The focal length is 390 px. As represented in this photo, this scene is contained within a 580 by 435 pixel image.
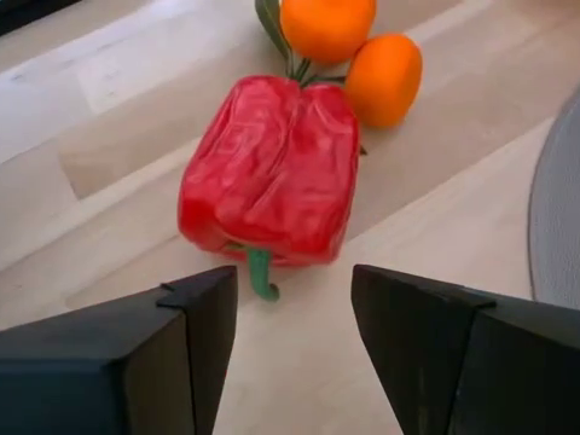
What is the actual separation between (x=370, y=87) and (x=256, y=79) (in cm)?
6.4

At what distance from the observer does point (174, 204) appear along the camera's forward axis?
0.660 ft

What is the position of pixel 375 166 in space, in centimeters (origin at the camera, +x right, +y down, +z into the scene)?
(4.5, -2.8, 21.6)

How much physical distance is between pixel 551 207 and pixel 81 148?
25.2 cm

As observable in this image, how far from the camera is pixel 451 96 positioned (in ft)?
0.77

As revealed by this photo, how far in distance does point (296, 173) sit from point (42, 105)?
0.584ft

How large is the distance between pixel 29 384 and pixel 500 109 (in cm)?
25.8

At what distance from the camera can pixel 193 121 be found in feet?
0.73

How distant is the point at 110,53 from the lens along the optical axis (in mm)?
239

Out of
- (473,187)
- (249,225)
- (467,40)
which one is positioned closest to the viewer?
(249,225)

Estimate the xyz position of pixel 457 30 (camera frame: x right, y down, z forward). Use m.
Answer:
(0.105, -0.118, 0.255)

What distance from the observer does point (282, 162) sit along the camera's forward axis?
142 mm

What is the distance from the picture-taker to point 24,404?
34mm

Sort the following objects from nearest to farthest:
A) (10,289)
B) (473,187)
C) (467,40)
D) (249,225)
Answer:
1. (249,225)
2. (10,289)
3. (473,187)
4. (467,40)

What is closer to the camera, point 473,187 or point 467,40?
point 473,187

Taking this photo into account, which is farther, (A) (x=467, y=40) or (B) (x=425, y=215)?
(A) (x=467, y=40)

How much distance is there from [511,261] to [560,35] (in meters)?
0.16

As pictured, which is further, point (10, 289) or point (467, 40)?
point (467, 40)

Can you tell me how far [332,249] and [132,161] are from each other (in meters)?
0.13

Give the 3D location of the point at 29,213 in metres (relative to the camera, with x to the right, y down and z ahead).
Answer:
(-0.138, -0.002, 0.195)

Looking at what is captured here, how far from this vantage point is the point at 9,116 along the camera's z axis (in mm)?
218

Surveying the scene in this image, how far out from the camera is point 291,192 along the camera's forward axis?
13.9cm

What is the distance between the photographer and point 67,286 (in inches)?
7.12
